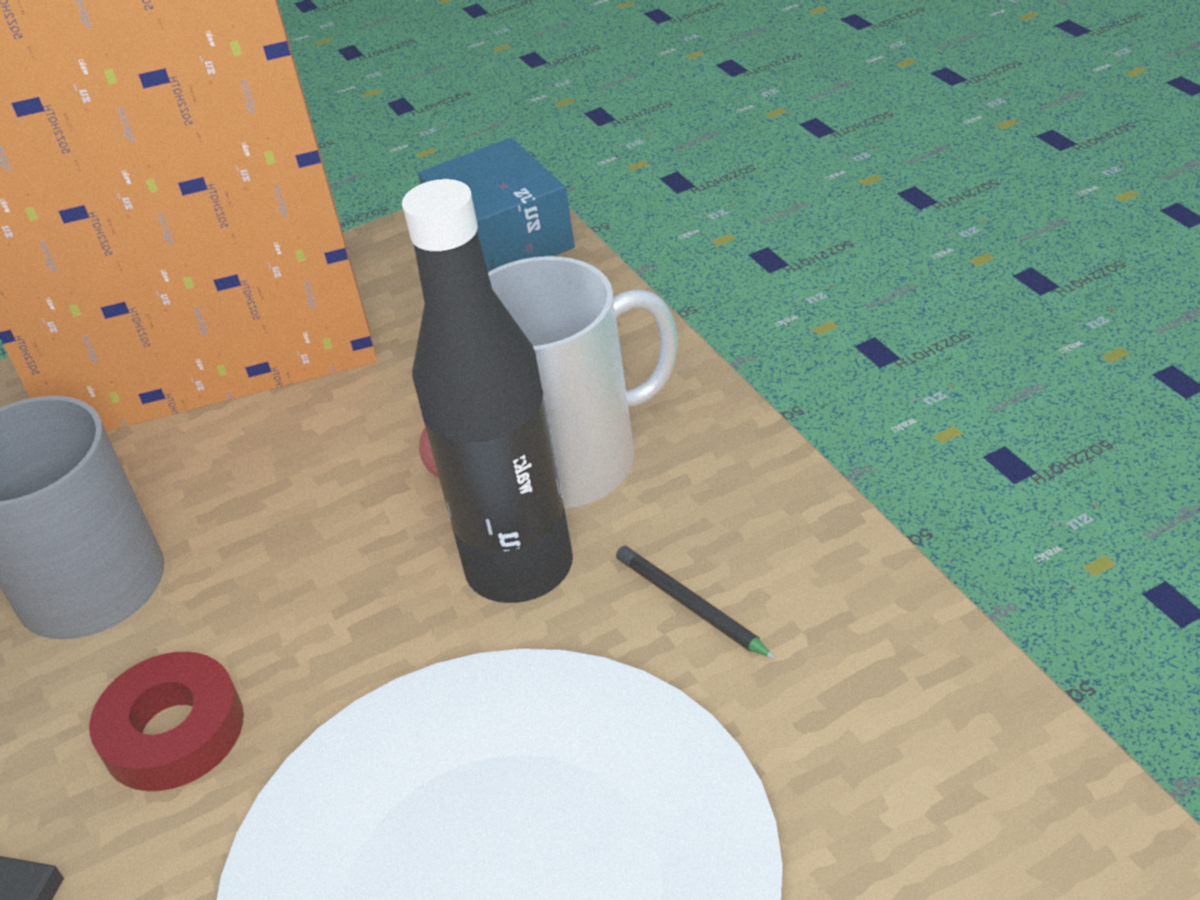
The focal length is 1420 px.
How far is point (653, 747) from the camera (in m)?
0.66
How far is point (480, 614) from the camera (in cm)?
74.8
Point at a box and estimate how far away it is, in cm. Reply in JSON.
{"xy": [511, 202], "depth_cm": 94.7}
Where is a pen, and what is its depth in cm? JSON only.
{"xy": [692, 601], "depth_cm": 72.6}
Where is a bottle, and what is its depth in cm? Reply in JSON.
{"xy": [483, 409], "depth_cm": 66.1}
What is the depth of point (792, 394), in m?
1.94
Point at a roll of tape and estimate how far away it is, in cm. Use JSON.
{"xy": [178, 744], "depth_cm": 68.3}
